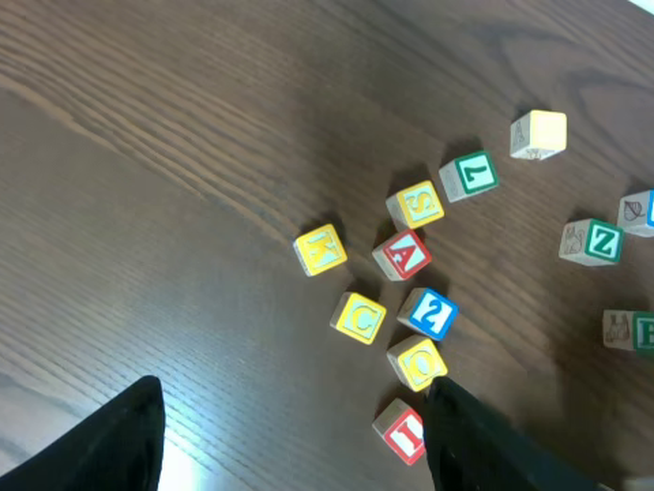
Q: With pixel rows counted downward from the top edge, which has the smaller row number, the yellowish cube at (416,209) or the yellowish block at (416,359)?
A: The yellowish cube.
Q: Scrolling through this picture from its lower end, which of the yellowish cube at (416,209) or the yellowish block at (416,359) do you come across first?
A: The yellowish block.
